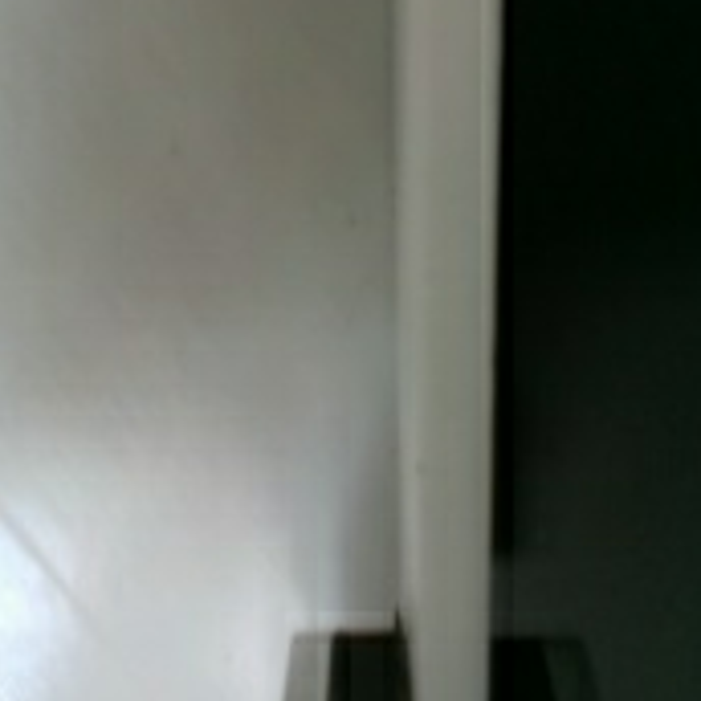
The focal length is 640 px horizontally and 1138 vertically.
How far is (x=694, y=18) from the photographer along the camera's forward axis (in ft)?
0.302

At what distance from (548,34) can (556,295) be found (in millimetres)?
23

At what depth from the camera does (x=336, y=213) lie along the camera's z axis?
3.78 inches

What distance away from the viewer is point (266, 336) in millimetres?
100

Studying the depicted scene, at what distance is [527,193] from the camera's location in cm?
9.7

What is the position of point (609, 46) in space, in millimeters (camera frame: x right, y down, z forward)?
(38, -25, 93)

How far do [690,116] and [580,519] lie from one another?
4.0 cm

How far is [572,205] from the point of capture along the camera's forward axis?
97mm

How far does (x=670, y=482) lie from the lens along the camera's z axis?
0.346 feet

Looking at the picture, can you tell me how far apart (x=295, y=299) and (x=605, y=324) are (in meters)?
0.049

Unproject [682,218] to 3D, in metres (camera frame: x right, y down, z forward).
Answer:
(0.052, -0.012, 0.097)

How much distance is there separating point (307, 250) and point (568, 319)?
1.64 inches

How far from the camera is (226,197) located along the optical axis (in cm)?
9.6

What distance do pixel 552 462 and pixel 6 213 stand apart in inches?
3.37

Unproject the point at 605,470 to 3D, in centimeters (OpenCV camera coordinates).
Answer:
(4.2, 1.1, 10.5)

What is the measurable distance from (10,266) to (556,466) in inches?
3.35

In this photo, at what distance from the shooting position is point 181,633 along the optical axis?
0.353 feet

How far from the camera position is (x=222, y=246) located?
97 millimetres
